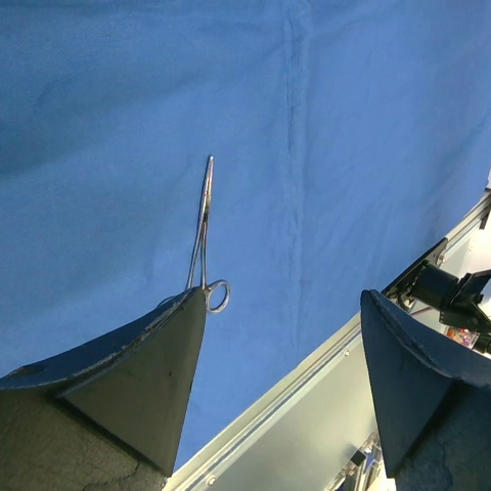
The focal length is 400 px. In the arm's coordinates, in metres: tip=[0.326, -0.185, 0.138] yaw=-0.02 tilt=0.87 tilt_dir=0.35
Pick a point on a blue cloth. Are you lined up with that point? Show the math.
Blue cloth: at (348, 117)
Going straight down, the gripper lands at: (125, 196)
Error right in the picture: about 0.198 m
Error up in the picture: about 0.001 m
Picture right, in the arm's axes = (cos(yaw), sin(yaw)) = (cos(-0.02), sin(-0.02)) = (1.000, -0.020)
Picture up, in the arm's axes = (-sin(yaw), cos(yaw)) = (0.020, 1.000)
Move = error right * picture right + error up * picture up = 0.198 * (1.000, -0.020) + 0.001 * (0.020, 1.000) = (0.198, -0.003) m
Goal = tip + move = (0.326, -0.185) + (0.198, -0.003) = (0.524, -0.188) m
Distance to move = sqrt(0.198^2 + (-0.003)^2) = 0.198 m
Lined up (within 0.02 m)? 0.198 >= 0.02, so no
